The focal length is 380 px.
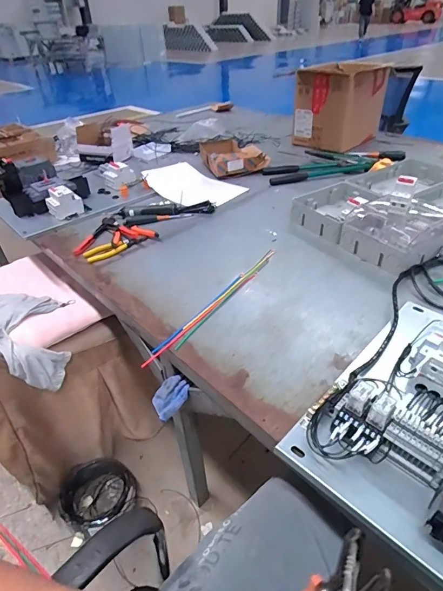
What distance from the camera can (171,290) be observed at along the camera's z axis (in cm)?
78.7

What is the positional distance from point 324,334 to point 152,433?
74.6 centimetres

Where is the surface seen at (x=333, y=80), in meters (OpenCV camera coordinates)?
(0.390, -0.751, 1.320)

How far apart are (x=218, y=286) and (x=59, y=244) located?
46.6 centimetres

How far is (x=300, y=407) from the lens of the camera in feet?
1.80

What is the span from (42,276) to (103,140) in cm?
69.4

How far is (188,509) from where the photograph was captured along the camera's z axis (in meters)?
1.02

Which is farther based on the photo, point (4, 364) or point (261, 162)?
point (261, 162)

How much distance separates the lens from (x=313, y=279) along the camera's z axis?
0.83 meters

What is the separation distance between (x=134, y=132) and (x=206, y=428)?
115.1 centimetres

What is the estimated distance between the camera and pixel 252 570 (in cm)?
45.8

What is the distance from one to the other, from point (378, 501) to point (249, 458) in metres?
0.74

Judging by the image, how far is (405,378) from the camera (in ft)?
1.92

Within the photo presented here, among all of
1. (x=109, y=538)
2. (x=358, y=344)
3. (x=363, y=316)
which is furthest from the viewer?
(x=363, y=316)

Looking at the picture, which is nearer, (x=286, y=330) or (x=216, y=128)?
(x=286, y=330)

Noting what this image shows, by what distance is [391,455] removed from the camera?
46.1 centimetres

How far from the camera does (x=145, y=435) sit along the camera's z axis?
3.868 feet

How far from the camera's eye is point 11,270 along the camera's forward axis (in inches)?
43.21

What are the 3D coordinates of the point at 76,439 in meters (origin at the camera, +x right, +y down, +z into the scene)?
(-0.399, 0.396, 1.040)

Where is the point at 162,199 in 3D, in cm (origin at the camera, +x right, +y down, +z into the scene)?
(-17.9, -29.1, 114.5)

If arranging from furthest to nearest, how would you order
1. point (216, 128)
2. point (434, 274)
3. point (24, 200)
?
point (216, 128) → point (24, 200) → point (434, 274)

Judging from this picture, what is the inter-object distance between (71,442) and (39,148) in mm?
1019

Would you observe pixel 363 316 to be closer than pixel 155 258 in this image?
Yes
